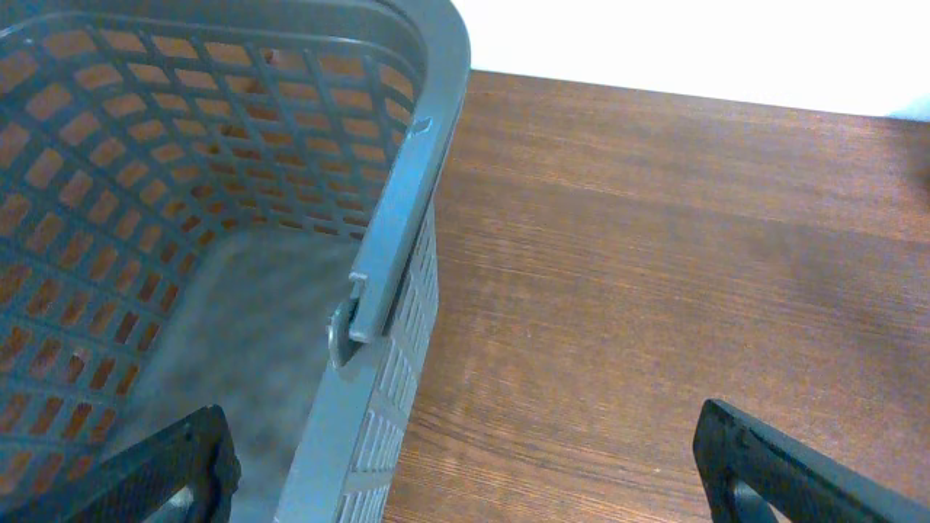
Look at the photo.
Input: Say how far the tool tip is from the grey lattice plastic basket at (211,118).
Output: 33.3 cm
